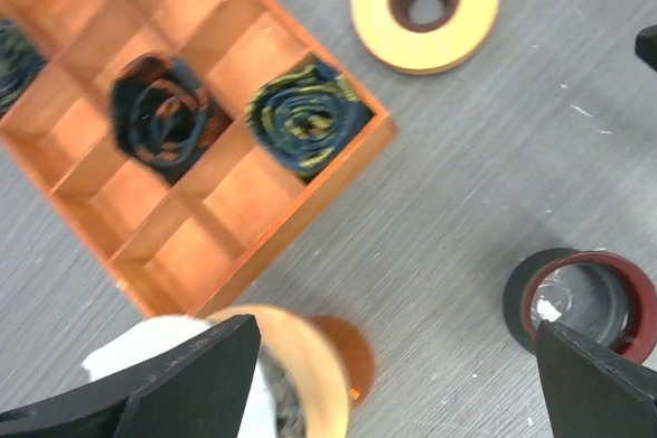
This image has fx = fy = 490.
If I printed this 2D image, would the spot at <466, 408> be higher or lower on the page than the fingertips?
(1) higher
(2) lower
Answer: (2)
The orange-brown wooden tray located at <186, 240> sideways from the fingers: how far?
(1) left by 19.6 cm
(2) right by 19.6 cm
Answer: (1)
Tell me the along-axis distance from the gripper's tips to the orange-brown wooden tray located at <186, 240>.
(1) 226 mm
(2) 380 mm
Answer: (1)
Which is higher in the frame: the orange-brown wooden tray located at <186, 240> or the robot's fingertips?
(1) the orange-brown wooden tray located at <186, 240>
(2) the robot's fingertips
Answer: (1)
